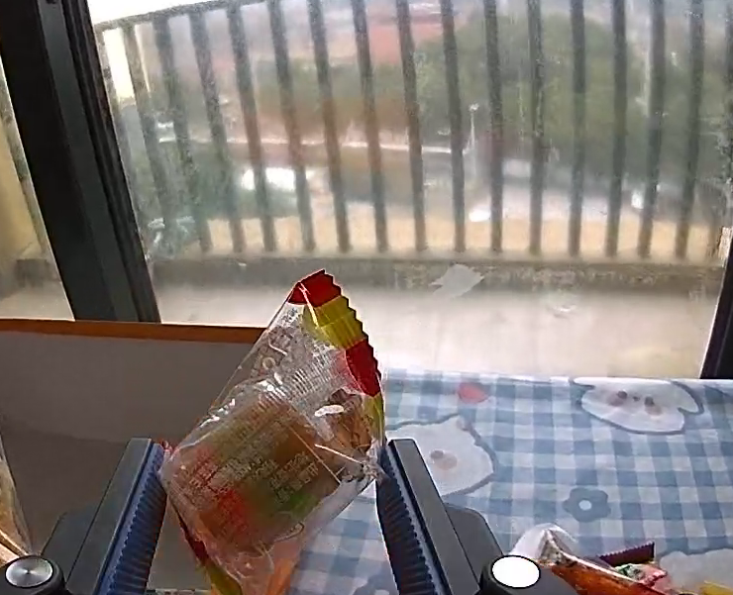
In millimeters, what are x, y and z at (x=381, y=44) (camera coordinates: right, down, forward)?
(20, -238, 542)

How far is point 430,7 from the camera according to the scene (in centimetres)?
51.7

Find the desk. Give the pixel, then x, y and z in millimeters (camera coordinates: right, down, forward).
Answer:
(721,494), at (234, 123, 332)

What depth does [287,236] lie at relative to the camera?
2.174ft

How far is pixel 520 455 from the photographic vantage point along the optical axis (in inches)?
15.11

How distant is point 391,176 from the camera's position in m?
0.610

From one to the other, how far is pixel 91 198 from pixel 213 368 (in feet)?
1.184

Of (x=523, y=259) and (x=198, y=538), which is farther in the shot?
(x=523, y=259)

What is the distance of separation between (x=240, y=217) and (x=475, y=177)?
258 mm

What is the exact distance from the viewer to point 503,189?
1.954 feet

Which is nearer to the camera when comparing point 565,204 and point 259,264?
point 565,204

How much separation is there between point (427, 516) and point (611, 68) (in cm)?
54.1

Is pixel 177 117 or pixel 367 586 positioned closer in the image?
pixel 367 586

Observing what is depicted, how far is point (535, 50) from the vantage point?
0.521 meters

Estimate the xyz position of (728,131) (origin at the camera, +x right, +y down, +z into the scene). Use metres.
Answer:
(0.366, -0.162, 0.515)

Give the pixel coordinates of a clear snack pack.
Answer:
(275, 466)

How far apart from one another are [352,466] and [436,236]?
0.543 meters

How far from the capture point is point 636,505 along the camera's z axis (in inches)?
13.27

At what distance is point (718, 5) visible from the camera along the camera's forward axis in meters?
0.459
